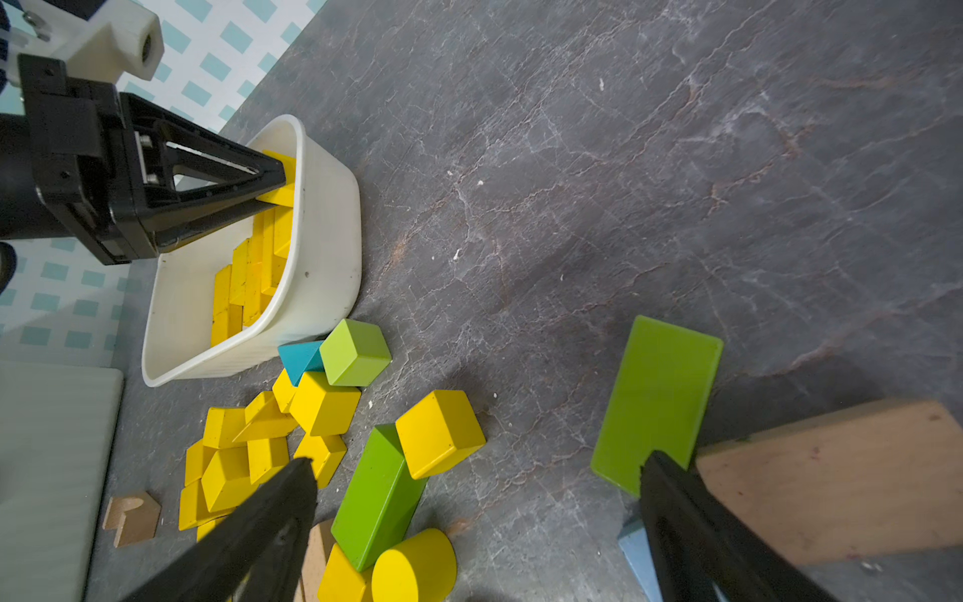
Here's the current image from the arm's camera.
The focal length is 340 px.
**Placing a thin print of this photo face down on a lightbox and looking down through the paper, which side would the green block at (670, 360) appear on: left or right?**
left

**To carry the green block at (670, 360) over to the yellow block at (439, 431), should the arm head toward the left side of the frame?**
yes

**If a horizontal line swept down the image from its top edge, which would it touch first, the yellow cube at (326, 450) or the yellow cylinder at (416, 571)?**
the yellow cube

